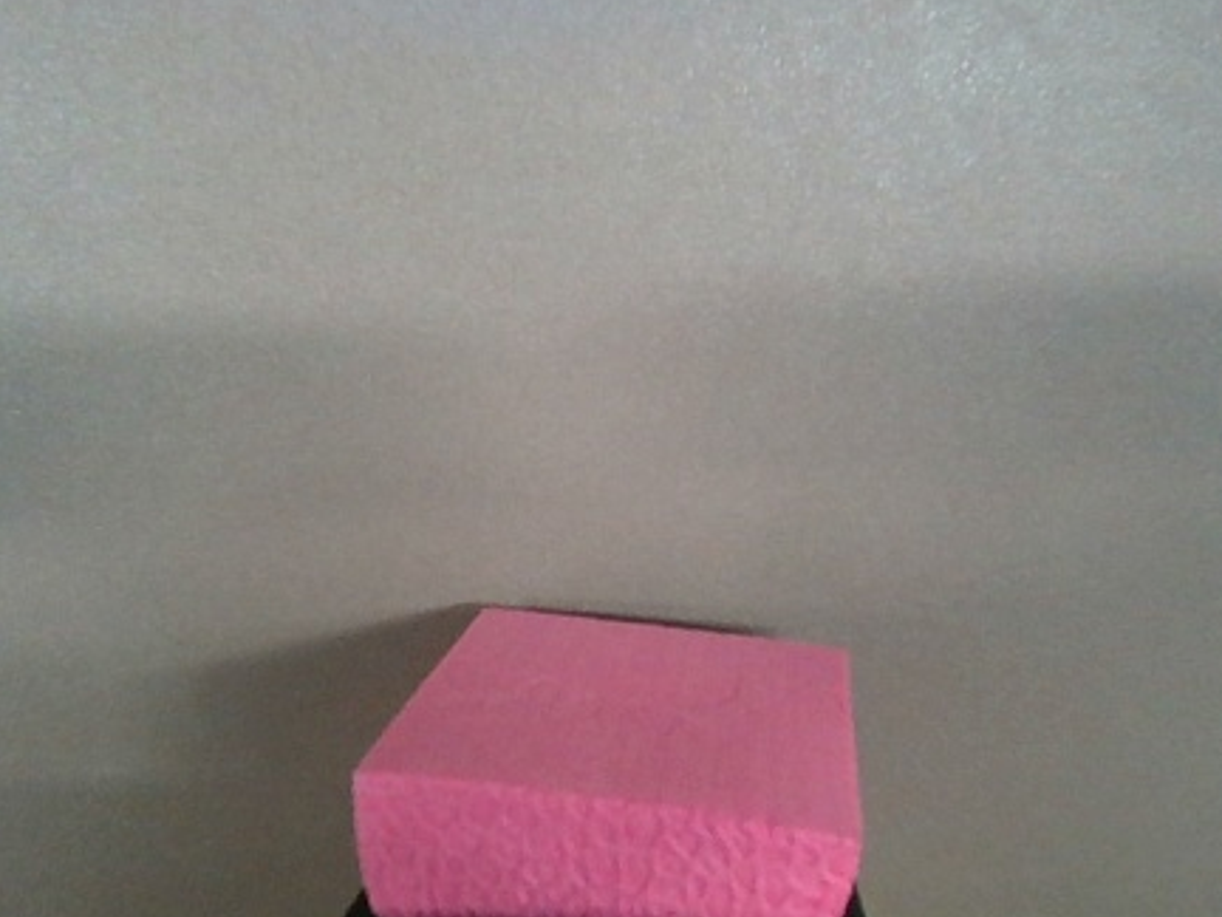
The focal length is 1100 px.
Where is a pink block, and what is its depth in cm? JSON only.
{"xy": [609, 808], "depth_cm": 12.2}
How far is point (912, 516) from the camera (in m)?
0.193
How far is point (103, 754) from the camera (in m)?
0.182
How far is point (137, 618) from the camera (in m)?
0.178
